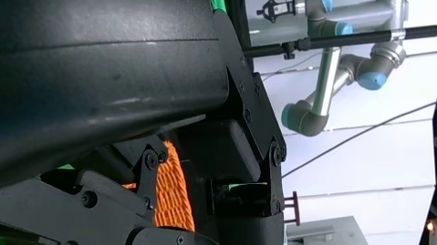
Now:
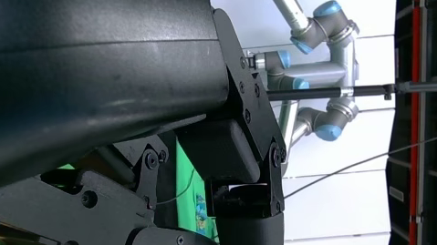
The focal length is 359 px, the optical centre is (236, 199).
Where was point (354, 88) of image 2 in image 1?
[405, 30]
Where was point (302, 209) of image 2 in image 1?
[343, 162]
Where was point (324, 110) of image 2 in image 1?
[368, 57]
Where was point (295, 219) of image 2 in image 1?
[334, 173]
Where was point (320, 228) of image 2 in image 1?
[360, 181]
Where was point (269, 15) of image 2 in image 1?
out of view
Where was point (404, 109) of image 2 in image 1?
out of view
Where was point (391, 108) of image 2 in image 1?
out of view
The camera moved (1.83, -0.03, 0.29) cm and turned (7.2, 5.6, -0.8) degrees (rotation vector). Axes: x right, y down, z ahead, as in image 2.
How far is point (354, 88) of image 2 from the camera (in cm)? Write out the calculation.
Same point in image 1: (405, 30)
Lens distortion: small
With the camera's turn undone = (405, 30) rotated by (-7.2, -5.6, 0.8) degrees = (359, 89)
Shift in x = 359 - 354 = 5 px, too small to triangulate
Estimated depth ≈ 84.6 cm
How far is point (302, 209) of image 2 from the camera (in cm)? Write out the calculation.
Same point in image 1: (343, 162)
Lens distortion: small
With the camera's turn undone = (343, 162) rotated by (-7.2, -5.6, 0.8) degrees = (305, 209)
Shift in x = 305 - 302 = 3 px, too small to triangulate
Estimated depth ≈ 222.8 cm
